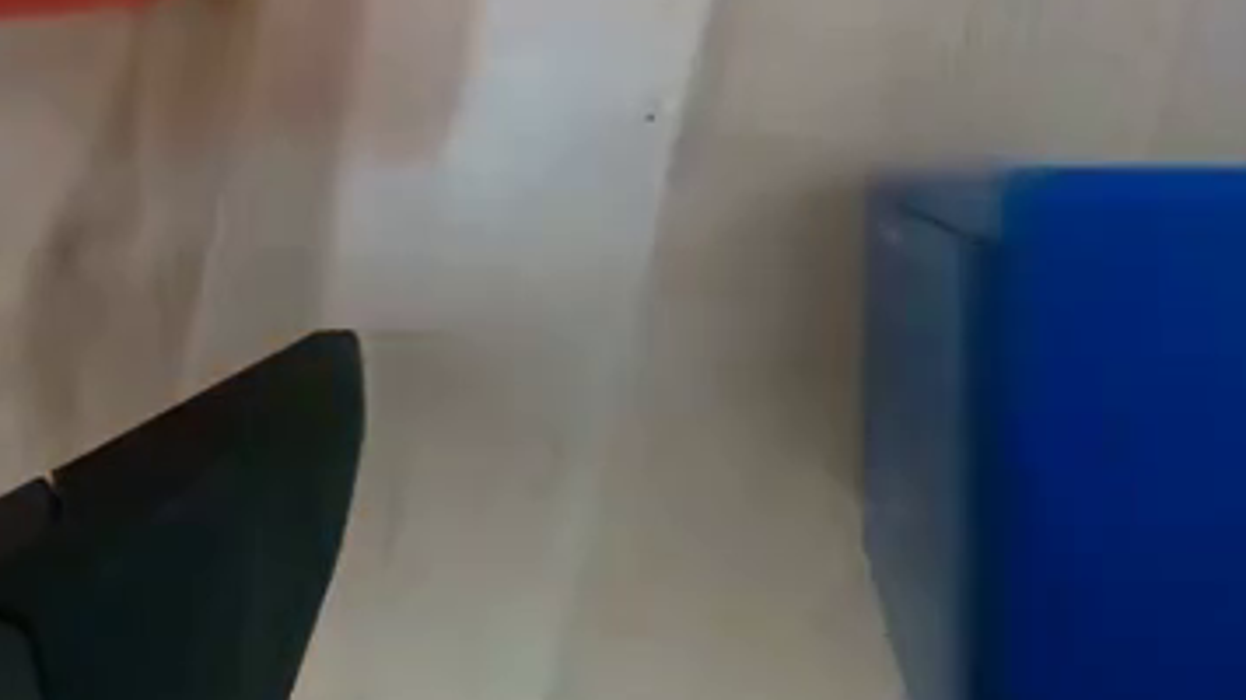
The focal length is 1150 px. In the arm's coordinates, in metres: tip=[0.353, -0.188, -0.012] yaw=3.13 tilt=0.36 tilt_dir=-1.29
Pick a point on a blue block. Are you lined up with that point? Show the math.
Blue block: at (1125, 484)
Spot straight below the gripper: (757, 386)
Gap right in the picture ~ 0.020 m
Gap up in the picture ~ 0.003 m
Picture right, in the arm's axes = (cos(yaw), sin(yaw)) = (cos(3.13), sin(3.13)) = (-1.000, 0.012)
Picture up, in the arm's axes = (-sin(yaw), cos(yaw)) = (-0.012, -1.000)
Move = gap right * picture right + gap up * picture up = 0.020 * (-1.000, 0.012) + 0.003 * (-0.012, -1.000) = (-0.020, -0.003) m
New position = tip + move = (0.353, -0.188) + (-0.020, -0.003) = (0.333, -0.191) m
Distance to move = sqrt((-0.020)**2 + (-0.003)**2) = 0.02022 m
Lined up (within 0.02 m)? 0.02022 >= 0.02, so no
